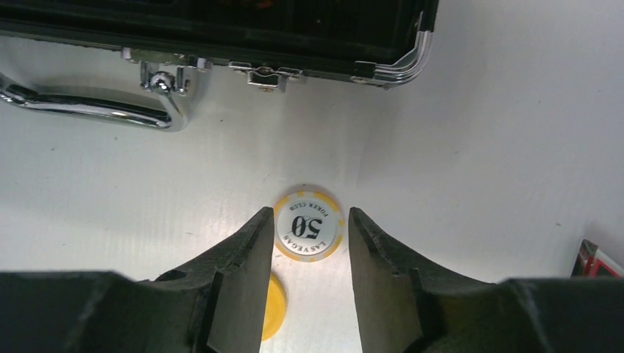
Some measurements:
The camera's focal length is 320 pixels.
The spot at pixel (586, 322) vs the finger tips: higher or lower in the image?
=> In the image, the spot at pixel (586, 322) appears lower than the finger tips.
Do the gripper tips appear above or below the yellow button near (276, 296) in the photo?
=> The gripper tips appear above the yellow button near (276, 296) in the photo.
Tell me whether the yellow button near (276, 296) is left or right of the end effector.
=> I'm going with left.
